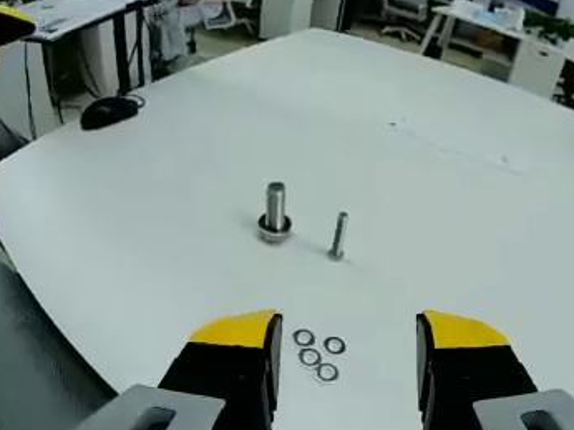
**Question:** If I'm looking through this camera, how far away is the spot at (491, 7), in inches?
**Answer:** 155.9in

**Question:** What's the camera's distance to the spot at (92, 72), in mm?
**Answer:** 2014mm

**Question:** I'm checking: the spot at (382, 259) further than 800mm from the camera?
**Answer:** no

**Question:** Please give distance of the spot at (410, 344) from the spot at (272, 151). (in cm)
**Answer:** 33.7cm

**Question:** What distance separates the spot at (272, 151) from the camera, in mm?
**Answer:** 516mm

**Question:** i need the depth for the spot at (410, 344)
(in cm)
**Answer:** 29.2cm

